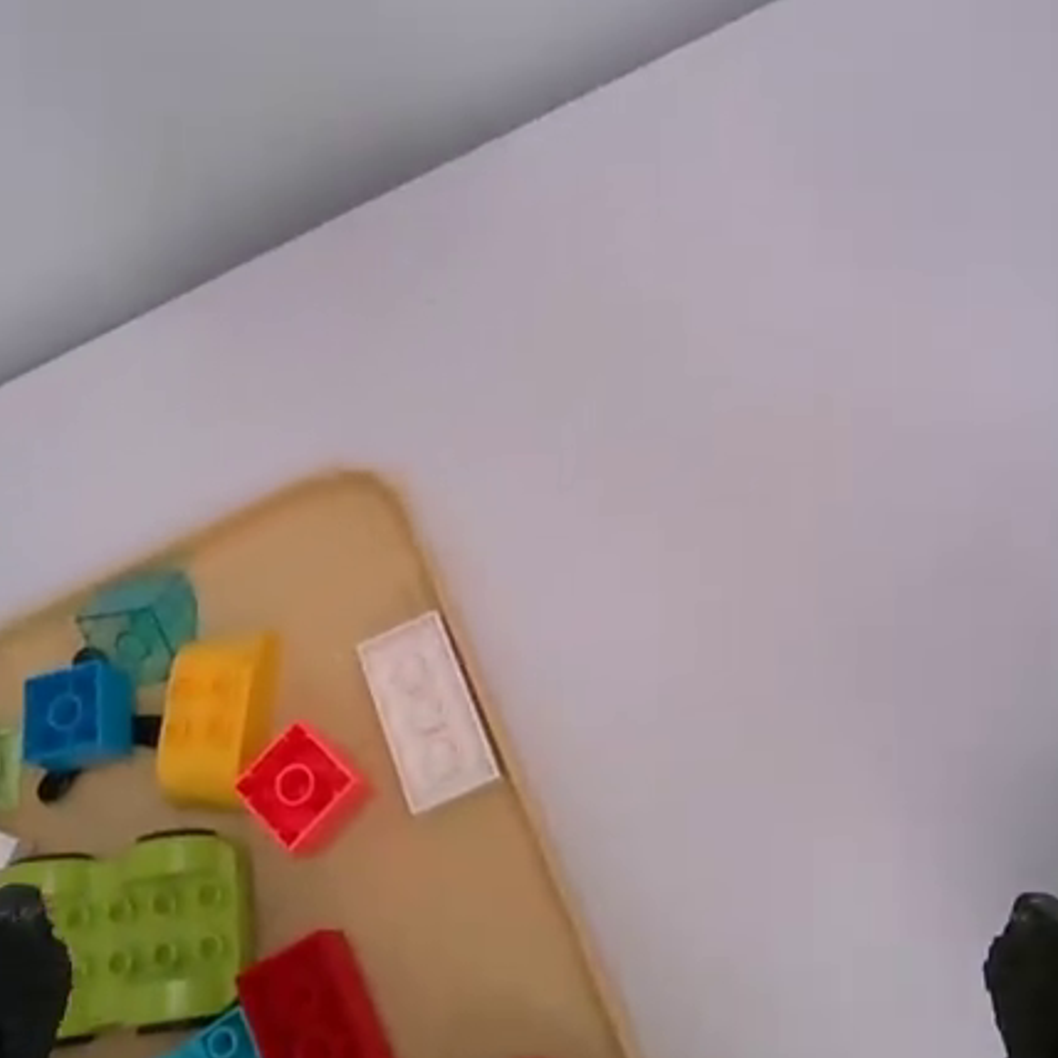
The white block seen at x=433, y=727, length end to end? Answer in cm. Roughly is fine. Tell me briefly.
6 cm, roughly.
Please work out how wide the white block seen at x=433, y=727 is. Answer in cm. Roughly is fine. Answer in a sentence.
I'd estimate 3 cm.
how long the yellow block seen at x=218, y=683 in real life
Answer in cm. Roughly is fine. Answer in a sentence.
It's 6 cm long.
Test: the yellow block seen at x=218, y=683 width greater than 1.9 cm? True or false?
True
